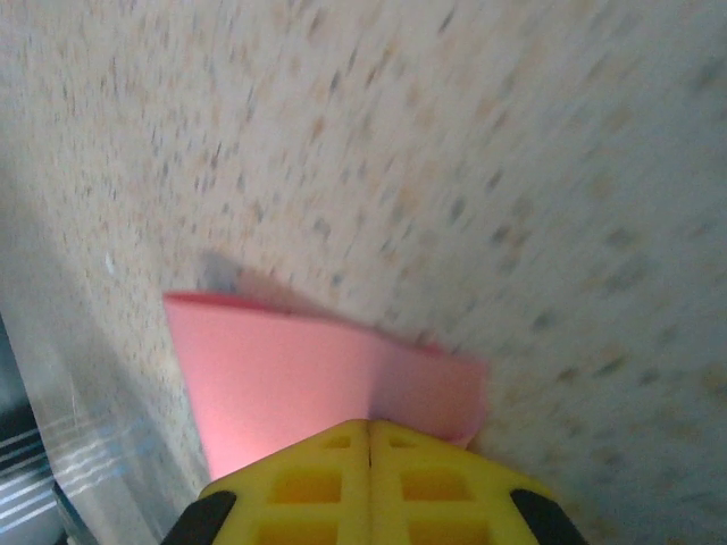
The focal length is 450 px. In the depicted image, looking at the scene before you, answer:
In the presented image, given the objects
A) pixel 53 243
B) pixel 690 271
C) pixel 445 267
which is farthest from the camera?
pixel 53 243

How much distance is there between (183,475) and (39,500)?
596 millimetres

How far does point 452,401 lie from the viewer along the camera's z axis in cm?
7.6

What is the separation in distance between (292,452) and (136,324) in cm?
13.8

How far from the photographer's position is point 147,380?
19.5 centimetres

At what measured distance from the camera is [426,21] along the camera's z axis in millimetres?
63

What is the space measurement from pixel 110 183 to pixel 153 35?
0.226ft

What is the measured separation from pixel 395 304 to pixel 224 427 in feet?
0.266

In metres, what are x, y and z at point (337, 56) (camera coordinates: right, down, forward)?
(-0.005, -0.038, 0.076)

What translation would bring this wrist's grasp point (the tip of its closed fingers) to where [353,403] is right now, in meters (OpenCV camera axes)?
(-0.004, -0.008, 0.000)

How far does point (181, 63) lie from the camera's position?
111mm

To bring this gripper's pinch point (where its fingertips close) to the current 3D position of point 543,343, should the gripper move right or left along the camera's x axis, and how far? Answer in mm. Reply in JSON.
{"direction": "right", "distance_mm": 24}

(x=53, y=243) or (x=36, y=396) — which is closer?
(x=53, y=243)

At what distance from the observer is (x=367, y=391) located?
89 mm

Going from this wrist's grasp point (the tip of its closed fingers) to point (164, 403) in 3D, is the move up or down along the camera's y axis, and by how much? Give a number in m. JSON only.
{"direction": "down", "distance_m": 0.019}

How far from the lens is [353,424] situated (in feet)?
0.284

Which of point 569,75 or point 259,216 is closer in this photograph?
point 569,75

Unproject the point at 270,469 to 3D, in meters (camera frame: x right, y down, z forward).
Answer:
(-0.015, 0.031, 0.070)

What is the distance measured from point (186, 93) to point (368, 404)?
0.089 metres

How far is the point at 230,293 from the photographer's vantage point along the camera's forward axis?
0.403 feet

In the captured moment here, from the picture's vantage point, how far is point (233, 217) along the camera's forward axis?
0.112 meters

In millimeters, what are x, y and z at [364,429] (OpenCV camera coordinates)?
(0, 29, 84)

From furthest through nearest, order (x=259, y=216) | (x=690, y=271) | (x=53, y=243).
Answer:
(x=53, y=243) → (x=259, y=216) → (x=690, y=271)

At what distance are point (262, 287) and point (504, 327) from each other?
0.064 metres

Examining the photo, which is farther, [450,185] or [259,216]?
[259,216]

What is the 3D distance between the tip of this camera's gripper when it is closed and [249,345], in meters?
0.039

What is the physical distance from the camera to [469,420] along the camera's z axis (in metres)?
0.076
